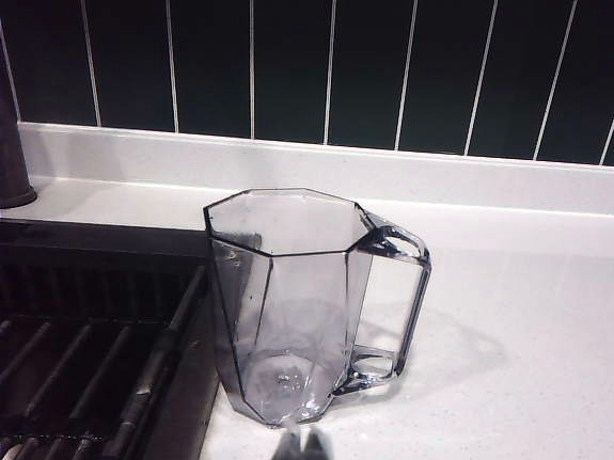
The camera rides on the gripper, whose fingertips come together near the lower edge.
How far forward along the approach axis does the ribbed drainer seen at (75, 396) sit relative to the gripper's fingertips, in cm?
Looks like 17.0 centimeters.

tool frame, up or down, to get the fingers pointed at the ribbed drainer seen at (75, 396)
In gripper coordinates, the vertical direction toward the ribbed drainer seen at (75, 396) is down.

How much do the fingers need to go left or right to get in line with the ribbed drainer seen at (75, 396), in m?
0.183 meters left to line up with the ribbed drainer seen at (75, 396).

